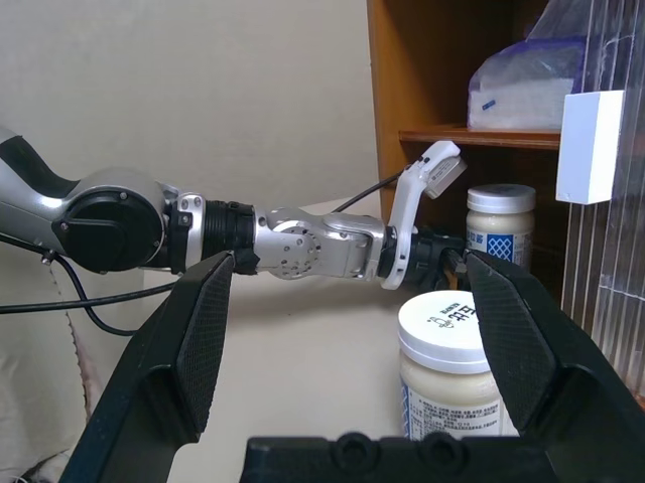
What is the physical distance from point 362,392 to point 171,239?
18.2cm

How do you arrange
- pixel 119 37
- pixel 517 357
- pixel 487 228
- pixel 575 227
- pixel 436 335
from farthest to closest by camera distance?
pixel 119 37 > pixel 487 228 > pixel 575 227 > pixel 436 335 > pixel 517 357

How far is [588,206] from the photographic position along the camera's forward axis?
229mm

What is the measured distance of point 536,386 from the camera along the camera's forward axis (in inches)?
2.82

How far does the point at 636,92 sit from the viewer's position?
0.645ft

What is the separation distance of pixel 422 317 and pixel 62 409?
1096 mm

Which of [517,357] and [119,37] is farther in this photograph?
[119,37]

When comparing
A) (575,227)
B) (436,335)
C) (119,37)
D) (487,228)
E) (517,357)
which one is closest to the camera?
(517,357)

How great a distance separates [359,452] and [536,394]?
35 millimetres

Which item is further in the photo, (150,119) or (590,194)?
(150,119)

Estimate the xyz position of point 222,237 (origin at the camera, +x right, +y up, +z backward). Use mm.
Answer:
(-75, 3, -308)

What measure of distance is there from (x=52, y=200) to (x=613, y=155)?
344mm

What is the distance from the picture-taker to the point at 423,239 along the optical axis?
0.340 m

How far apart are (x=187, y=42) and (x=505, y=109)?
82.0 cm

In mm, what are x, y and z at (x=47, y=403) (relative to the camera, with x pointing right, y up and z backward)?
(-656, -392, -949)

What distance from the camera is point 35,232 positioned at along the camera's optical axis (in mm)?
273

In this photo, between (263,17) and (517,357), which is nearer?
(517,357)

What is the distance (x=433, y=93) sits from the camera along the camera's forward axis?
0.397m

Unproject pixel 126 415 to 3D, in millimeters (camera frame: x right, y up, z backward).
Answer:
(-30, -27, -61)

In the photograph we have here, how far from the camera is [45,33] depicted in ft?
2.635

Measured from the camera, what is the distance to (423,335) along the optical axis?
0.193m

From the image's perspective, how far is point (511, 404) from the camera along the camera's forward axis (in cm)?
8.2

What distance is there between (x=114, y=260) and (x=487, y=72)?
319 mm
